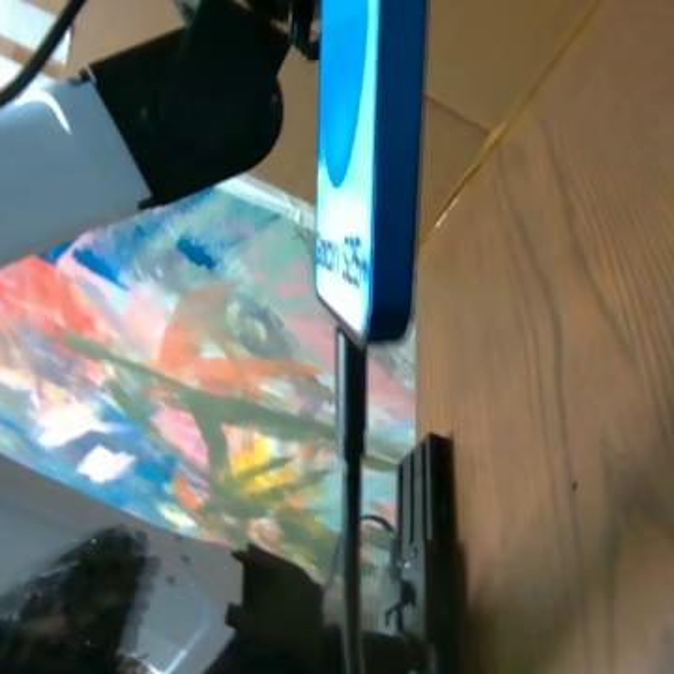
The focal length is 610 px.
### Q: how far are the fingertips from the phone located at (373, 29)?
About 7.8 centimeters

